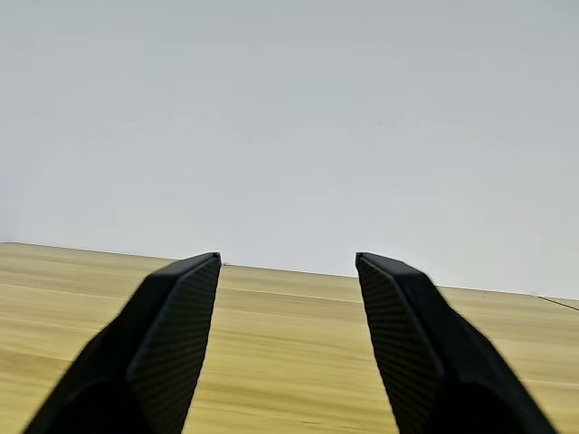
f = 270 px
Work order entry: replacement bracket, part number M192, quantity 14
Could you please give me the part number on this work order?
M192
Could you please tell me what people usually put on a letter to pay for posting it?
A postage stamp
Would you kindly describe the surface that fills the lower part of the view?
A light wood-grain surface
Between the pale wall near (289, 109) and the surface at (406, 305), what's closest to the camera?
It's the surface at (406, 305).
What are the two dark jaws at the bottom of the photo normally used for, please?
Gripping and holding objects
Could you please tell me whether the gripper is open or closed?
The gripper is open.
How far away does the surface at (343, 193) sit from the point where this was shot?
26.7 inches.
